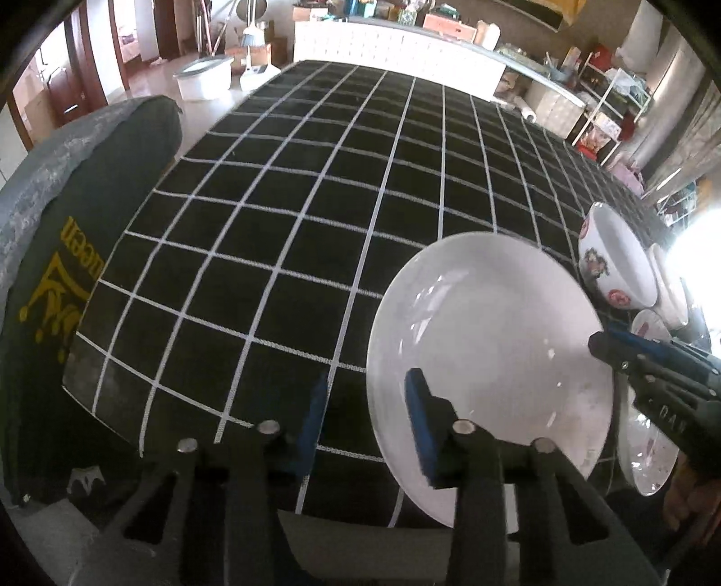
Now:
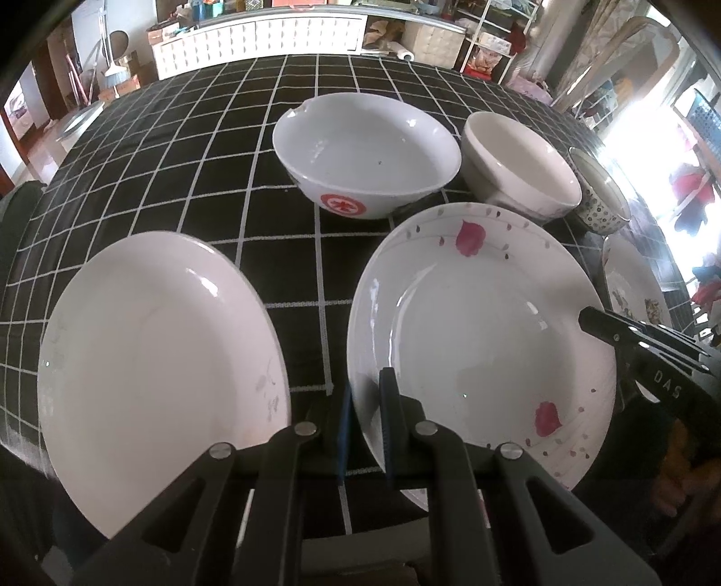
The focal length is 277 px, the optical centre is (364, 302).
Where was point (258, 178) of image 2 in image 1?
[542, 238]
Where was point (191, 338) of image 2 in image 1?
[536, 357]
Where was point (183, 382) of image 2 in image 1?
[529, 391]
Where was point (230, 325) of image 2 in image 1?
[564, 354]
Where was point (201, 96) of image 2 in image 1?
[443, 112]
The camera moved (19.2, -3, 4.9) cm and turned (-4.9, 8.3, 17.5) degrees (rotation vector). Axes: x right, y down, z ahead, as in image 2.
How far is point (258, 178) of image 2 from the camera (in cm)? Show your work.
Same point in image 1: (542, 238)
Lens distortion: too large to triangulate
Depth: about 18.7 cm
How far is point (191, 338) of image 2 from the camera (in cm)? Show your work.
Same point in image 1: (536, 357)
Lens distortion: too large to triangulate
Depth: about 12.9 cm
